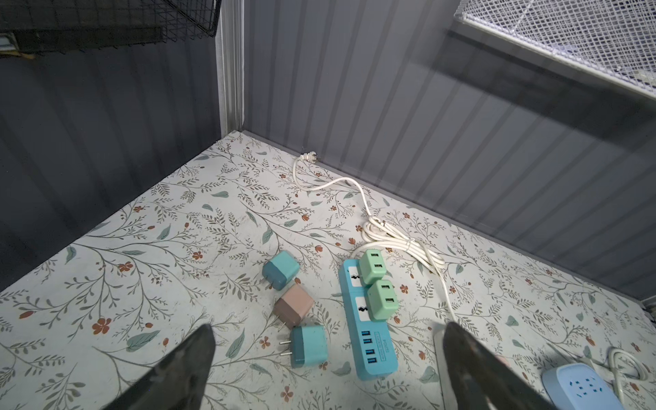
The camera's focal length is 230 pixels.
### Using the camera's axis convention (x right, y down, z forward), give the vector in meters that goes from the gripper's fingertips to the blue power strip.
(0.062, 0.136, 0.213)

